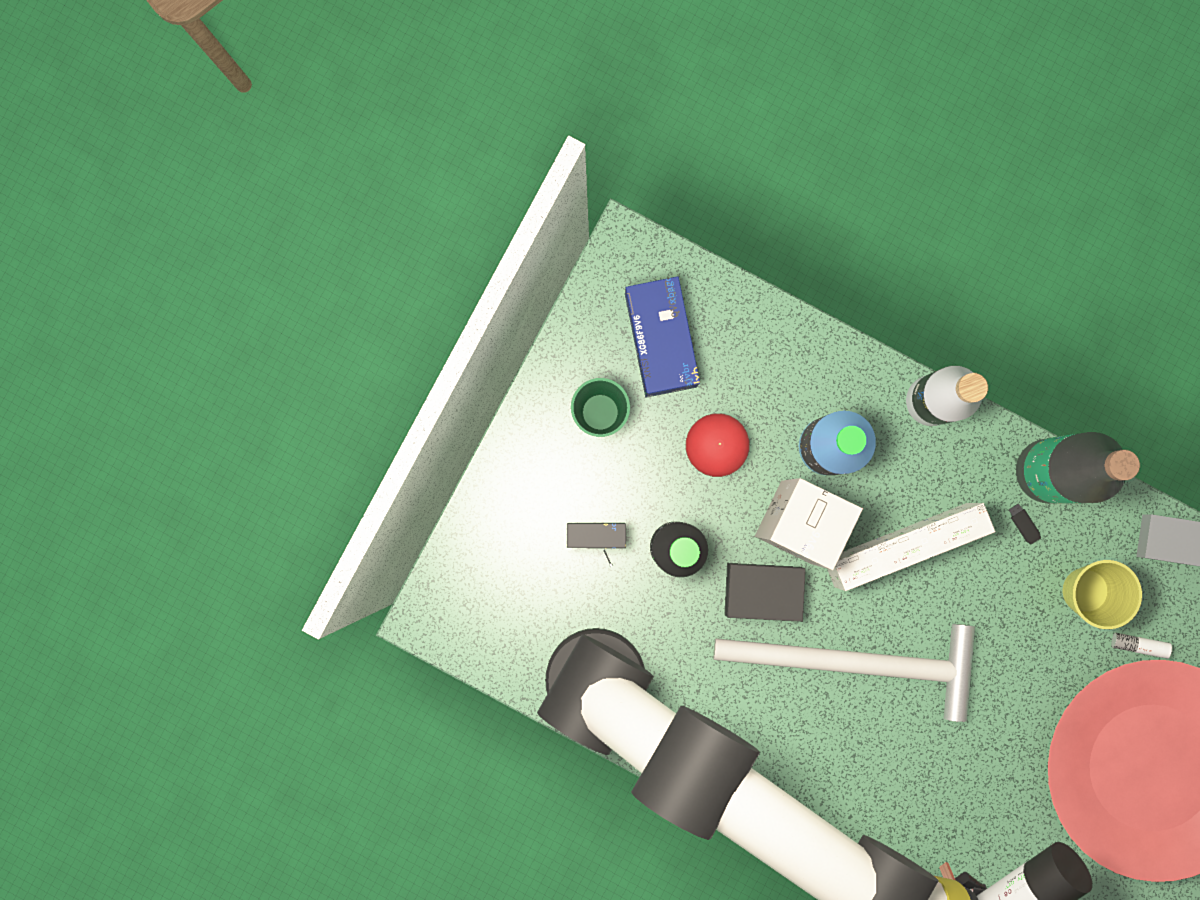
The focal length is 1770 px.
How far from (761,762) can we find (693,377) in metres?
0.457

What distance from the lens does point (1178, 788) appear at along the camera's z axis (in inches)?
80.68

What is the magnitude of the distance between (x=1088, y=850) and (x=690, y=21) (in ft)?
5.265

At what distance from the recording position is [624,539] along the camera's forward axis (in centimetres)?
197.3

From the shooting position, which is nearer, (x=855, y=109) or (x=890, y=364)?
(x=890, y=364)

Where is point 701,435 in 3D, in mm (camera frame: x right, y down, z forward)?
(115, -16, 2004)

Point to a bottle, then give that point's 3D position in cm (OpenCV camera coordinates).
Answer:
(1075, 468), at (49.8, 1.9, 185.1)

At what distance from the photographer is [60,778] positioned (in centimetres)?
298.2

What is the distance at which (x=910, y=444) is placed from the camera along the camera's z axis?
2066 millimetres

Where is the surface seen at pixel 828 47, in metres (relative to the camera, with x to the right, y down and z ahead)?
(0.391, -0.688, 3.020)

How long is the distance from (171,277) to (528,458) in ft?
3.880

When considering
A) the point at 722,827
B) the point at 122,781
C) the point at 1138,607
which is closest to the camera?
the point at 722,827

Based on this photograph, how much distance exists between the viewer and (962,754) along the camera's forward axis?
6.741 ft

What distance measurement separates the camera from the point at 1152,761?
2050 mm

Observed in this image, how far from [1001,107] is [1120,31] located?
0.796ft

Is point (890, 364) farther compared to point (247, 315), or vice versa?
point (247, 315)

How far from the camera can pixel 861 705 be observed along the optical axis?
205.7 cm

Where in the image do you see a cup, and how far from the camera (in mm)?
(600,407), 2063 mm

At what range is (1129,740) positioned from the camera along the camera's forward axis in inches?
80.75
